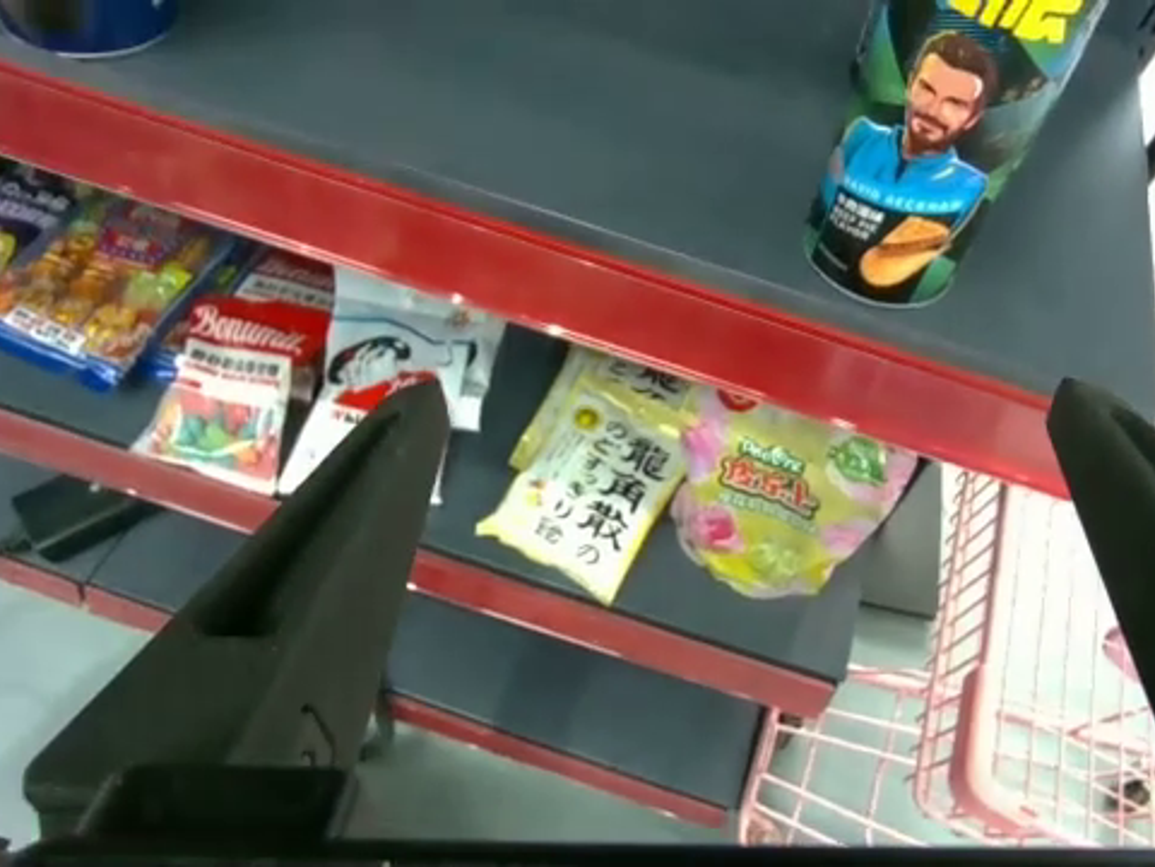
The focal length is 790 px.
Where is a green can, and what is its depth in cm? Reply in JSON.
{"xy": [966, 61], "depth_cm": 22.9}
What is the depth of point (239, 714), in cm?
6.9
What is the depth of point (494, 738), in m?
1.009
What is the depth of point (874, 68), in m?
0.252
